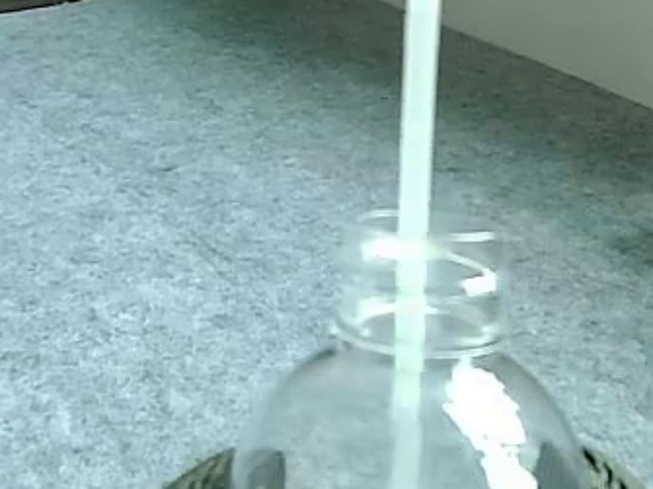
What's the depth to pixel <149, 102>? Roughly is fine.
Answer:
21 in
Find the distance between pixel <76, 51> and the camera. Roughly is fine.
Answer:
23 in
When you look at this photo, can you tell me which of the two, pixel <535, 59> or pixel <591, 129>, is positioned farther away from the camera that took it?
Answer:
pixel <535, 59>
Does pixel <634, 267> appear deeper in the image than pixel <34, 170>?
Answer:
no
Judging from the image, how far is pixel <149, 102> from pixel <34, 170>? Roughly is fine.
Answer:
4 in
